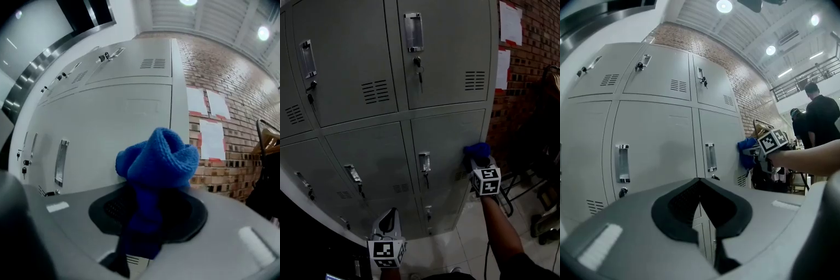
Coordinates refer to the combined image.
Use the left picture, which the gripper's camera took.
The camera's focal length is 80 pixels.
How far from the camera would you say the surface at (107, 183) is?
I'd estimate 117mm.
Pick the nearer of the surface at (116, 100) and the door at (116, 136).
The door at (116, 136) is nearer the lens.
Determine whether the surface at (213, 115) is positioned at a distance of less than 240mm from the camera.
No
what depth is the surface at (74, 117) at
Its depth is about 176mm.
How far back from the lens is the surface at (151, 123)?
128mm from the camera.
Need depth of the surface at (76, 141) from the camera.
153mm or so.
